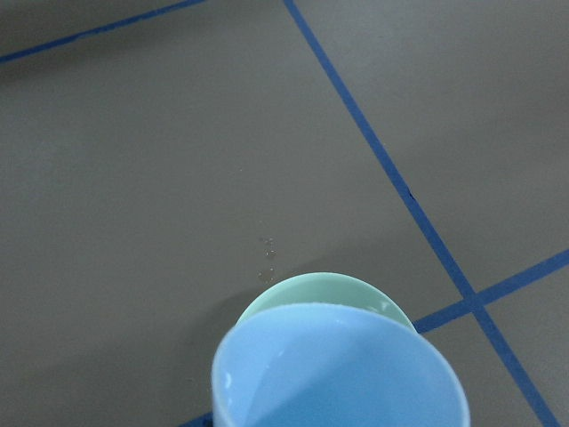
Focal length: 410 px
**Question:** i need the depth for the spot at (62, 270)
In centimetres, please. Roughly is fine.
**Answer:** 32

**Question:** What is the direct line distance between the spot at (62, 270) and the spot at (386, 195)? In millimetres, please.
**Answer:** 262

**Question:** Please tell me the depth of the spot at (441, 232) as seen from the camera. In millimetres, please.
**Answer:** 320

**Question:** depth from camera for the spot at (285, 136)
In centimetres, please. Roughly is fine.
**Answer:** 37

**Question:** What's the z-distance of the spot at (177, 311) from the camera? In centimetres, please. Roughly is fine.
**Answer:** 30

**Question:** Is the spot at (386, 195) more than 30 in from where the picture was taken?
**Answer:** no

